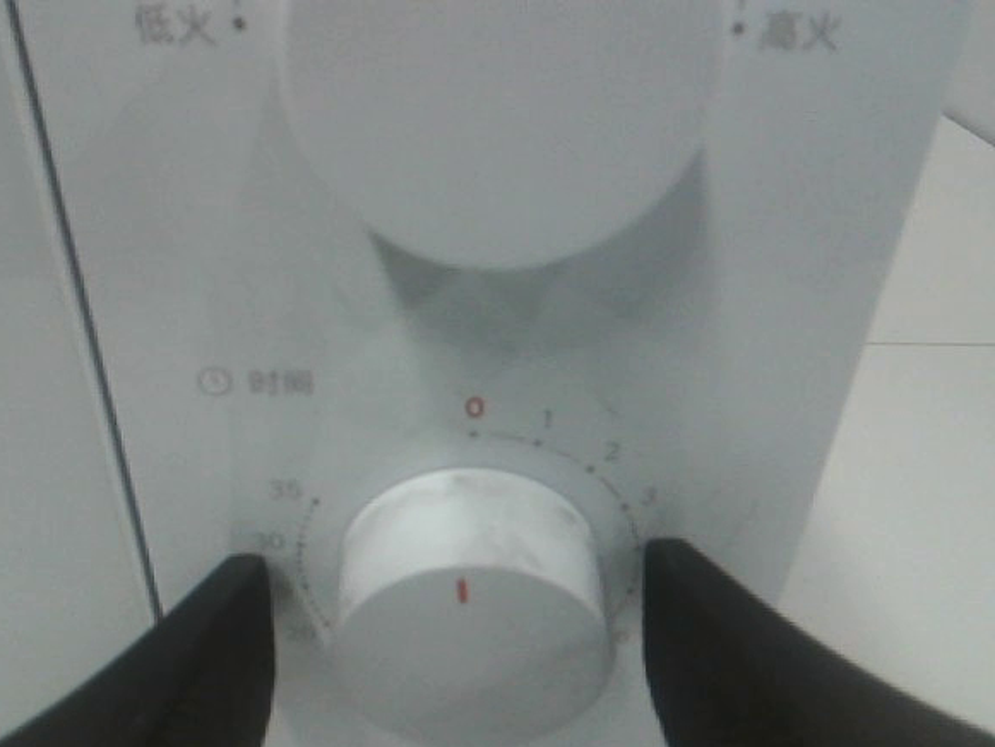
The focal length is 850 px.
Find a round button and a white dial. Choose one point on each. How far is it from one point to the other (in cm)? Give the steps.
Round button: pixel (494, 136), depth ≈ 7.3 cm
White dial: pixel (471, 641), depth ≈ 10.4 cm
Offset in the image plane ≈ 5.2 cm
Depth offset = 10.4 − 7.3 = 3.1 cm
Distance = √(offset in the image plane² + depth offset²) = √(5.2² + 3.1²) = 6.1 cm
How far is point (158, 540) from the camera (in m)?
0.11
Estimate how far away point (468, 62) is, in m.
0.07
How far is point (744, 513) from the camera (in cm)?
11.7
